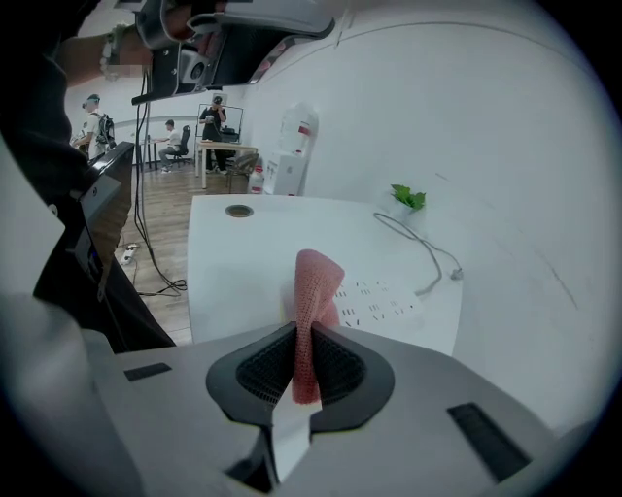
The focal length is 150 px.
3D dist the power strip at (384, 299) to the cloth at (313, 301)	5.6 inches.
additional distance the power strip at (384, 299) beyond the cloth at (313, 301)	3.5 inches.
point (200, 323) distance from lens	4.9 inches.
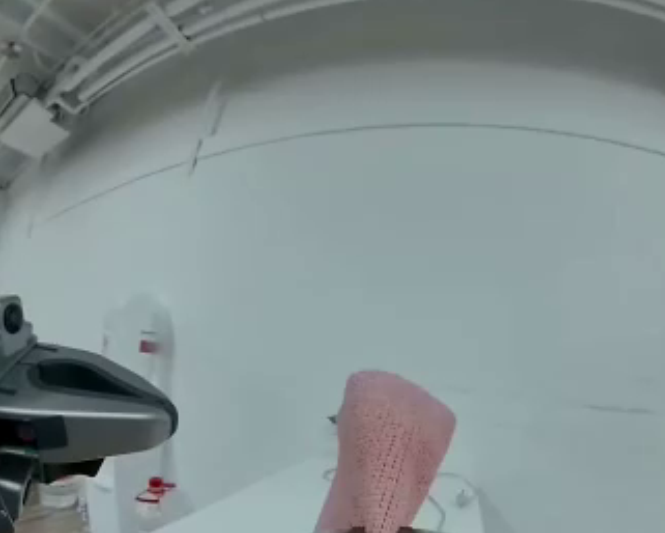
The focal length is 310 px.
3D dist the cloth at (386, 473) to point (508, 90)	66.3 inches.
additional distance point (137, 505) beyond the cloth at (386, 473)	37.2 inches.
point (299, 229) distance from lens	55.8 inches.
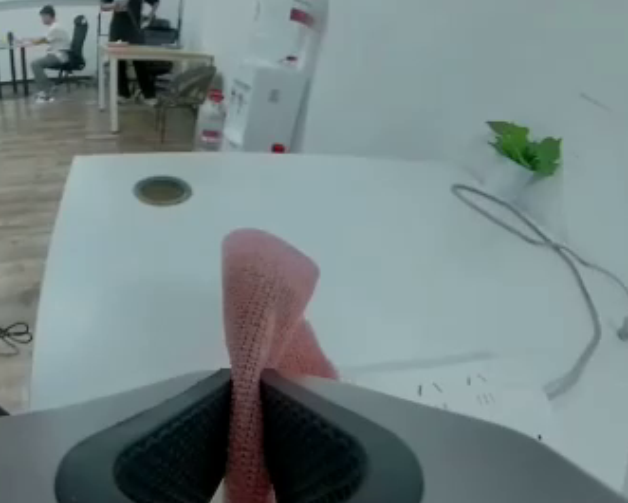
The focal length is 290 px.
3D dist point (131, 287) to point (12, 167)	105.0 inches.
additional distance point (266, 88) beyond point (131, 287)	40.7 inches.
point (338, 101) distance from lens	45.7 inches.
